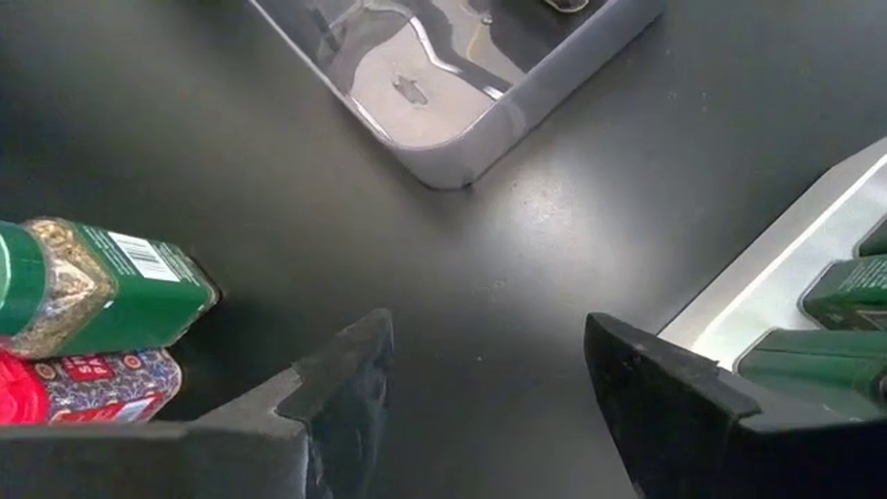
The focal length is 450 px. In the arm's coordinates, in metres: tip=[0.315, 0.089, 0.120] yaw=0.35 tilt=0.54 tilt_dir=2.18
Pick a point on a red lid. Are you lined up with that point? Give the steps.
Red lid: at (22, 392)
Where the gripper would land: (505, 328)
Error right in the image ~ -0.175 m
Error up in the image ~ -0.024 m
Image right, in the arm's axes = (cos(yaw), sin(yaw)) = (cos(0.35), sin(0.35)) = (0.939, 0.343)
Image up, in the arm's axes = (-sin(yaw), cos(yaw)) = (-0.343, 0.939)
Move = error right * image right + error up * image up = -0.175 * (0.939, 0.343) + (-0.024) * (-0.343, 0.939) = (-0.156, -0.083) m
Goal = tip + move = (0.315, 0.089) + (-0.156, -0.083) = (0.159, 0.006) m
Distance to move = sqrt((-0.156)**2 + (-0.083)**2) = 0.177 m
Lined up (within 0.02 m)? 0.177 >= 0.02, so no
